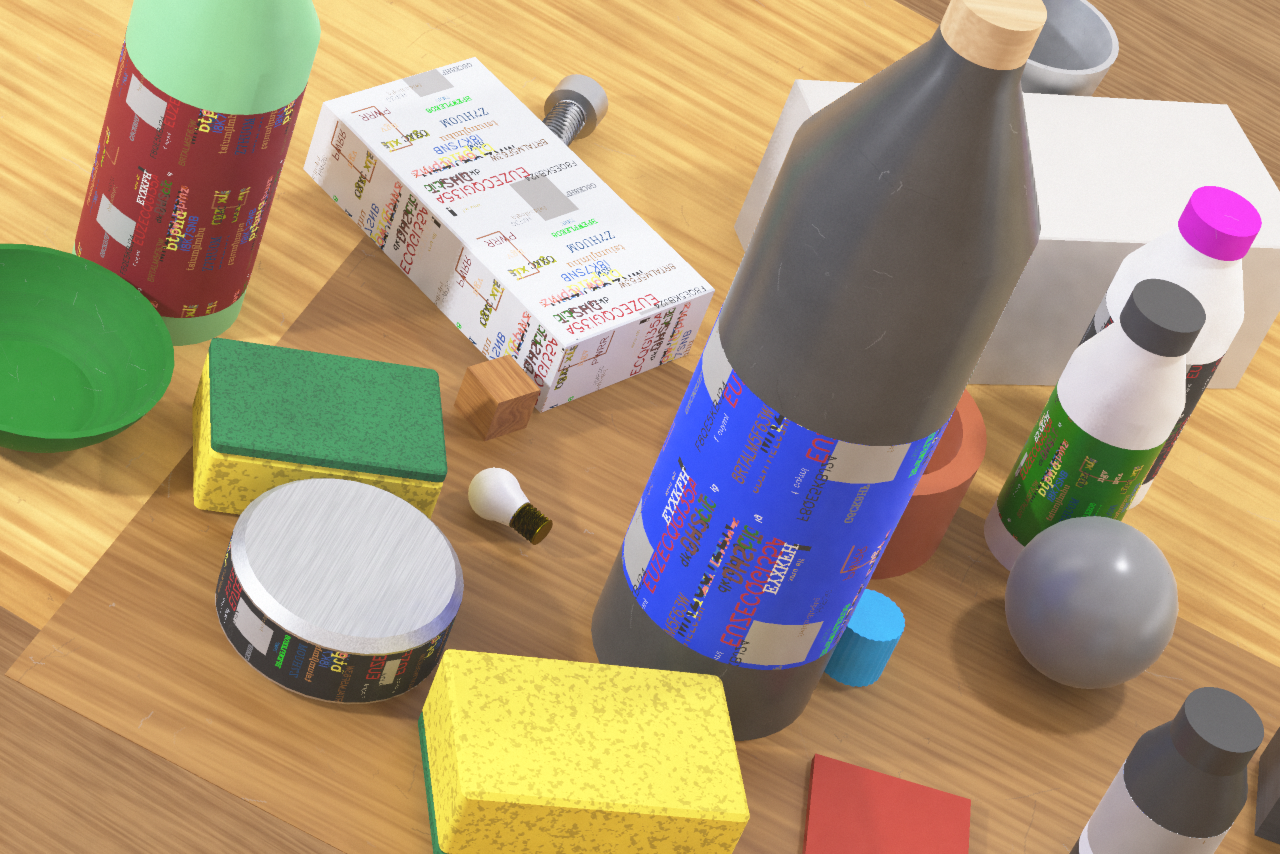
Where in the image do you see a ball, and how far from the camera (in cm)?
(1091, 602), 124.9 cm

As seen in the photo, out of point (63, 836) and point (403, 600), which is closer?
point (403, 600)

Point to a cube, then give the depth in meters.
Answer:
[496,397], 1.283 meters

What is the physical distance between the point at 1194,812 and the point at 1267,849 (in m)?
0.11

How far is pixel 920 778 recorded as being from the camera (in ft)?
4.05

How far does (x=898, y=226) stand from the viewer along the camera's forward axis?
1.06 metres

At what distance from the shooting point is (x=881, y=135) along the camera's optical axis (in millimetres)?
1062

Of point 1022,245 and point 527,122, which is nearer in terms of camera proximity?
point 1022,245

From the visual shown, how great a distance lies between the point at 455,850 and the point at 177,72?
0.981ft

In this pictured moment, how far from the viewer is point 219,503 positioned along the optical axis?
121.9 cm

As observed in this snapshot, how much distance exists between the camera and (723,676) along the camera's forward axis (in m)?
1.19

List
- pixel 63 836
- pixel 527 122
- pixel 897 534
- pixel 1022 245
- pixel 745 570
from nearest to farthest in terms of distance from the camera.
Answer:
pixel 1022 245
pixel 745 570
pixel 897 534
pixel 527 122
pixel 63 836

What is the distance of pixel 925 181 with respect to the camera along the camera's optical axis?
1058mm

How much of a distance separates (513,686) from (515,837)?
54mm

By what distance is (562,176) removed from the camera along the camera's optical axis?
136.8 cm

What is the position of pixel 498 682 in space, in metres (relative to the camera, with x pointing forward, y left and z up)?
(1.149, 0.049, -0.089)

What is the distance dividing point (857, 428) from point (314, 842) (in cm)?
118.8

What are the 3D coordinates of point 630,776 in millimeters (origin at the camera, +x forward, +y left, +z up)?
(1136, 3, -120)

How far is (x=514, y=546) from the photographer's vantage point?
1258 mm
